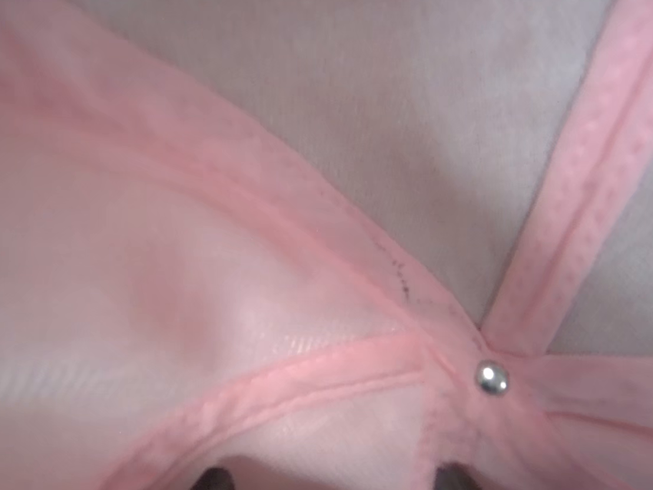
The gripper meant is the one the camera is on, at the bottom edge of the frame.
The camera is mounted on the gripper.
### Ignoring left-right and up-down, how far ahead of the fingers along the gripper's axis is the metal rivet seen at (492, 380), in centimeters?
About 1.3 centimeters, forward only.

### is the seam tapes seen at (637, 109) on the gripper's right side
yes

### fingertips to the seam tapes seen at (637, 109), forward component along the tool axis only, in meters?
It's 0.013 meters.

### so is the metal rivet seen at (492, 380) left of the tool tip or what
no

